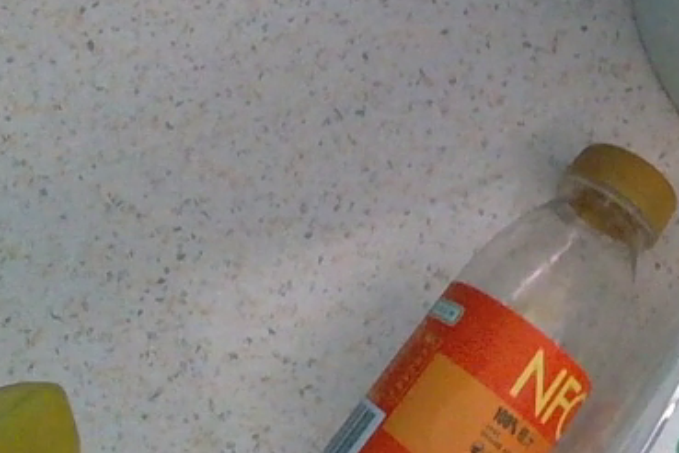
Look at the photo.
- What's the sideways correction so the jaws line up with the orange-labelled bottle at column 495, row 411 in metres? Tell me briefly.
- About 0.022 m right.
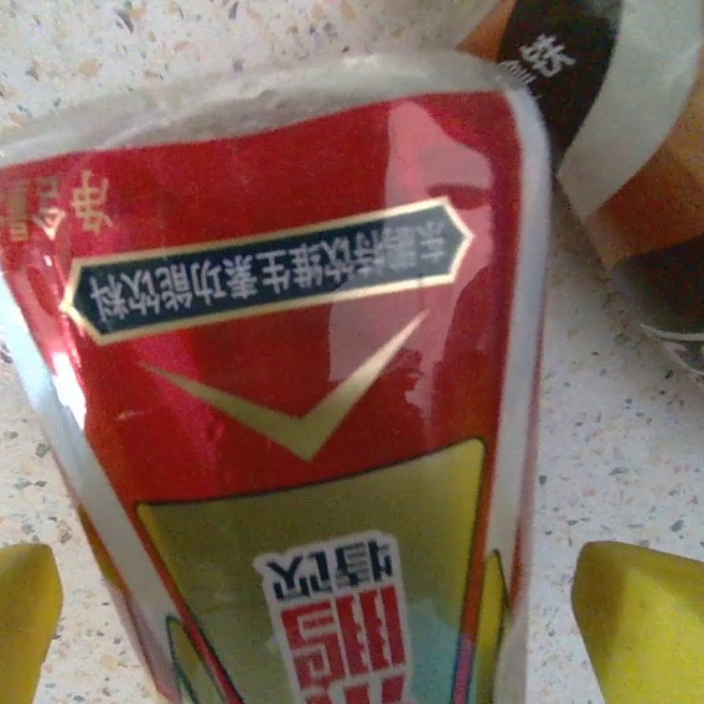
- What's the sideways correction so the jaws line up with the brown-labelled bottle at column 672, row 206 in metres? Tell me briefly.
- About 0.054 m right.
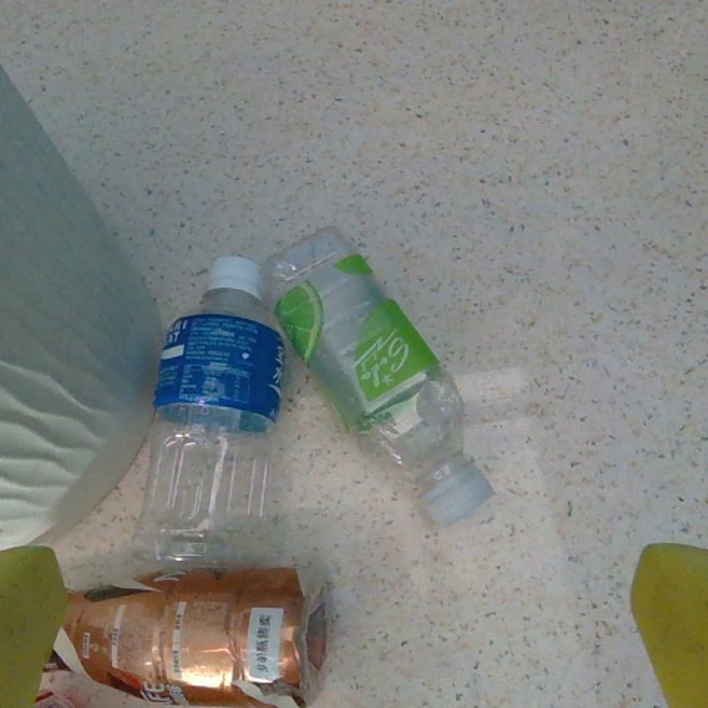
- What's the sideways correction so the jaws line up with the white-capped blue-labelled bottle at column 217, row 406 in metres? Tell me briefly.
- About 0.058 m left.
